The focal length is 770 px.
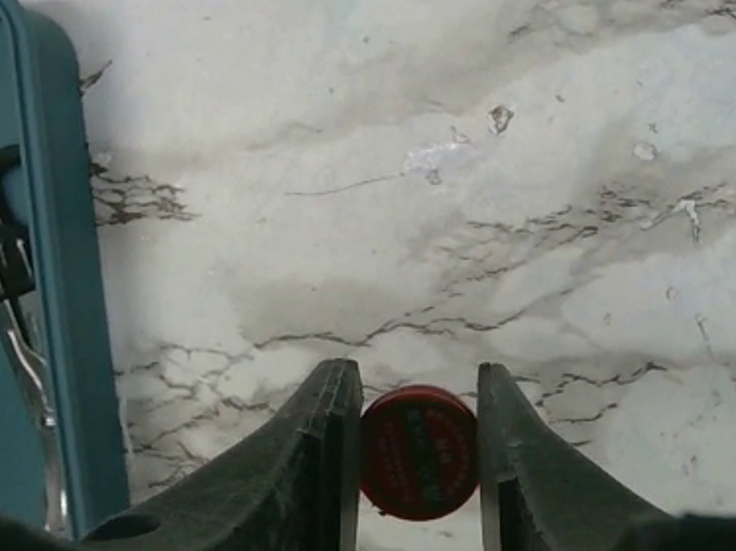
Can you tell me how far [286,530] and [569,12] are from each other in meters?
0.176

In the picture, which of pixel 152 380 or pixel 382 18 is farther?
pixel 152 380

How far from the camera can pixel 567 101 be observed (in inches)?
8.33

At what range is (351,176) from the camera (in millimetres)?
235

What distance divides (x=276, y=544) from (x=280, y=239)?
17.3 cm

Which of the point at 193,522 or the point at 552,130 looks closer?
the point at 193,522

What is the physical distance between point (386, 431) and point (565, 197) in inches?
3.99

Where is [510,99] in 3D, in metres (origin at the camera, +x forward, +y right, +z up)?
(0.217, 0.041, 0.050)

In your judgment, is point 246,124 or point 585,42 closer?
point 585,42

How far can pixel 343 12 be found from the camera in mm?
233

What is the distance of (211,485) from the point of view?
0.293ft

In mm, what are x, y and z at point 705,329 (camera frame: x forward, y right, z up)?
(202, 92, -15)

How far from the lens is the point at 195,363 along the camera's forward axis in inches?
10.09

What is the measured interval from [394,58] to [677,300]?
0.352 feet

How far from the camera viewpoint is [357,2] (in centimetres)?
23.1

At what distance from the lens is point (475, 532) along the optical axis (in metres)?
0.227

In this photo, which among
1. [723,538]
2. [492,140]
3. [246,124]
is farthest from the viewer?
[246,124]

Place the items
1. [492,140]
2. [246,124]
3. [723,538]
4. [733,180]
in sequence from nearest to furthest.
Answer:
[723,538], [733,180], [492,140], [246,124]

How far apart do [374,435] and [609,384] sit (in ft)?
0.316

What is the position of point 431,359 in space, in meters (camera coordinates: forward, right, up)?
(0.229, 0.019, -0.025)

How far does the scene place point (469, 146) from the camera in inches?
8.74

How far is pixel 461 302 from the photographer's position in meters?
0.225

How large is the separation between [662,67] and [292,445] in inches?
6.18
